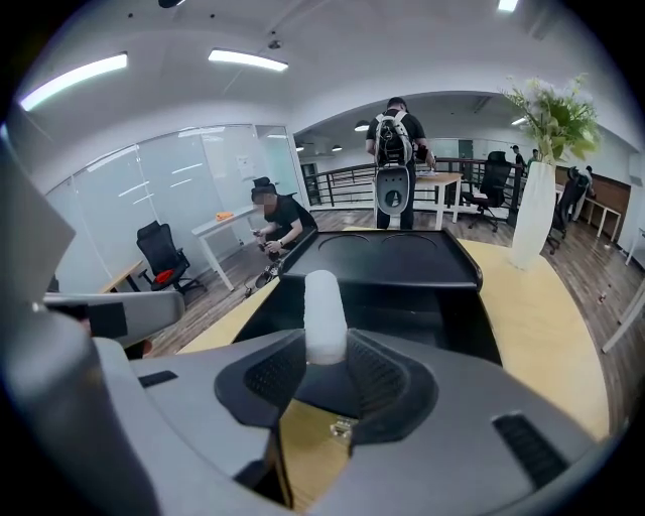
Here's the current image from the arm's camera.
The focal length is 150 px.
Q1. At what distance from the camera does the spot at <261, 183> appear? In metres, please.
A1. 2.237 m.

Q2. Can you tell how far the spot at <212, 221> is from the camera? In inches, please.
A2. 69.1 in.

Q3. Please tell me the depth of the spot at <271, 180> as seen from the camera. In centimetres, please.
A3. 289.4 cm.

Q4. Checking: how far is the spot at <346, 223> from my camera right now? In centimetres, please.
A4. 261.2 cm.

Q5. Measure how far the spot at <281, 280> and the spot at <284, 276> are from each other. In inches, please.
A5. 0.3 in.

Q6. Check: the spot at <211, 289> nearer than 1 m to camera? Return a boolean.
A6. False

